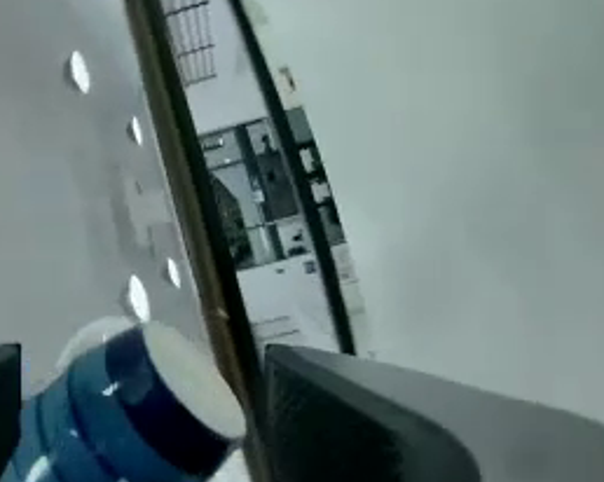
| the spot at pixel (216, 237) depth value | 636 millimeters. |
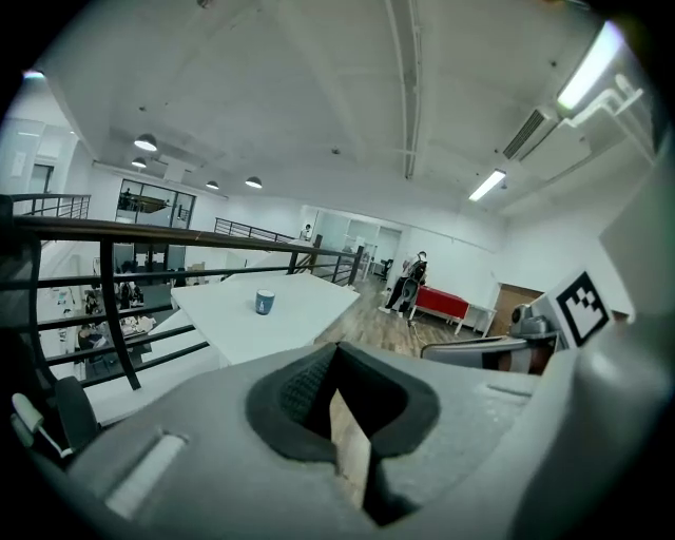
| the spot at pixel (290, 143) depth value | 3587 millimeters. |
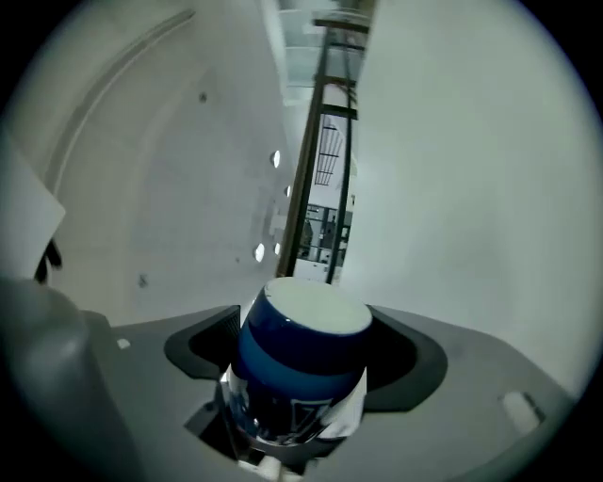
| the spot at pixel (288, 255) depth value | 608 millimeters. |
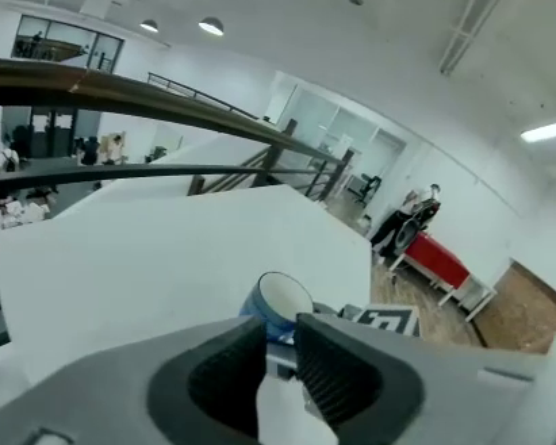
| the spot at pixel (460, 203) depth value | 3156 millimeters. |
